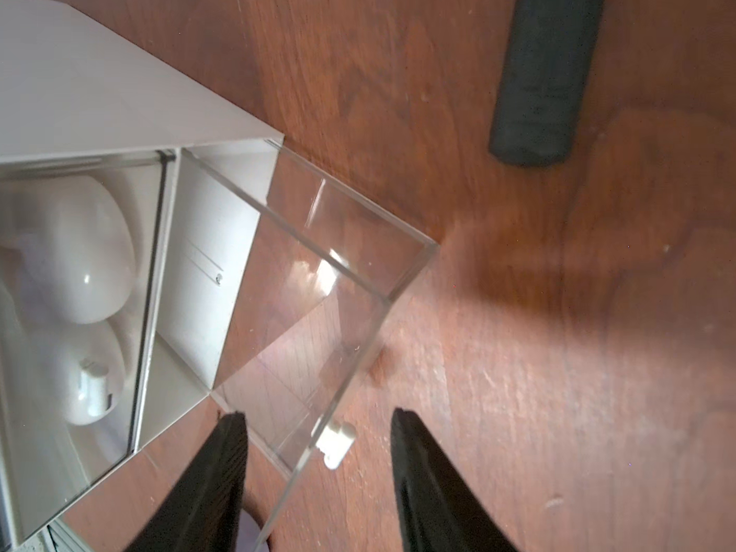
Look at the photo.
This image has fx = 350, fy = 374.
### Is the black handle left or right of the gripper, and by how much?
Right: 5.1 cm.

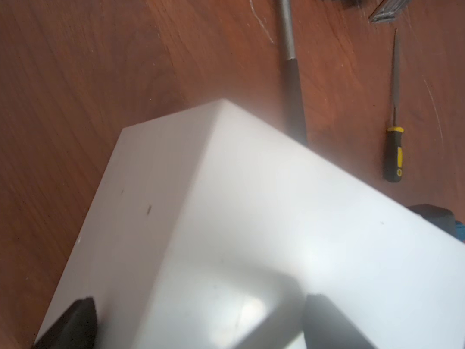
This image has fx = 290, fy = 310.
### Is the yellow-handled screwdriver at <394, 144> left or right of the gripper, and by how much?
Right: 22.1 cm.

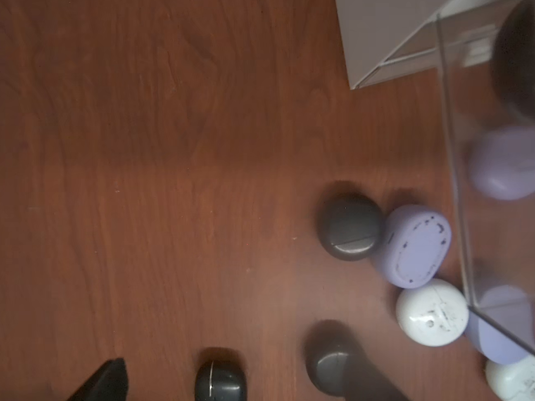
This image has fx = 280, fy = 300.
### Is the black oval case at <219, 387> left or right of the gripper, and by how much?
Left: 1.5 cm.

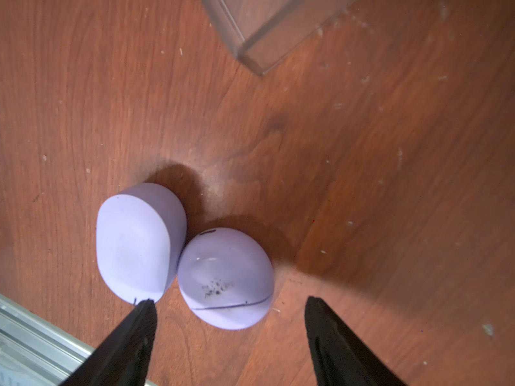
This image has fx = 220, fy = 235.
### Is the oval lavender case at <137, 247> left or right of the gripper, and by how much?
Left: 4.4 cm.

